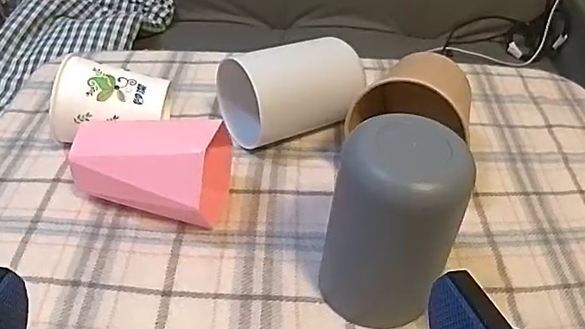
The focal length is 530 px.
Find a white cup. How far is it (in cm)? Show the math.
Pixel: (290, 89)
Endpoints: (218, 110), (362, 65)
Size in the image = √((362 − 218)² + (110 − 65)²) = 151 px
Real size ≈ 11.8 cm
Depth = focal length × real size ÷ size in the image = 530 × 11.8 ÷ 151 = 41.4 cm
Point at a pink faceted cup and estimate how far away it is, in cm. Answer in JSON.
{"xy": [152, 171], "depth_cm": 31.3}
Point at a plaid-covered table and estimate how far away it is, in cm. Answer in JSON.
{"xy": [159, 313], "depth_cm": 27.9}
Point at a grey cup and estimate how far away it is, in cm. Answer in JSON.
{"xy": [396, 220], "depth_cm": 22.7}
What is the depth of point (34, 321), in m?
0.27
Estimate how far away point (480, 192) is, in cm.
35.8
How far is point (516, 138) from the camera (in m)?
0.41
